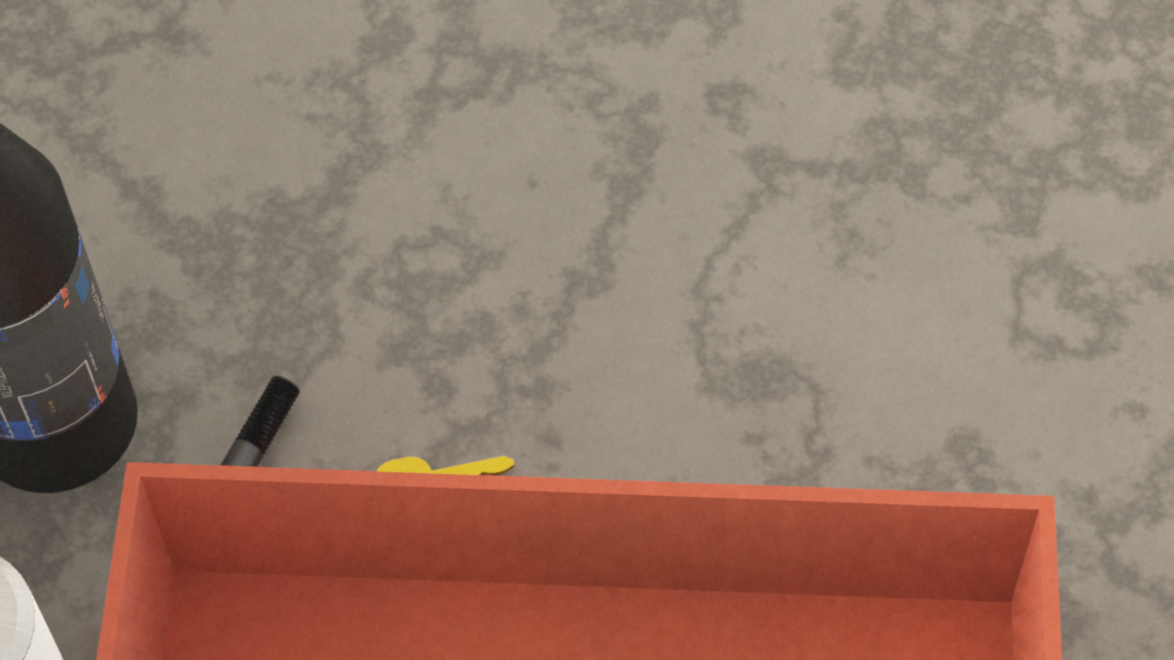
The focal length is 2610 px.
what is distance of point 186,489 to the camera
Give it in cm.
85.2
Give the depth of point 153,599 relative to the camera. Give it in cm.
87.4
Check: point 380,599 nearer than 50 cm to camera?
no
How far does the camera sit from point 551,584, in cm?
90.2
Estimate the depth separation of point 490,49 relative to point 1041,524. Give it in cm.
19.1
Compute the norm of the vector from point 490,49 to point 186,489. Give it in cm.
25.3
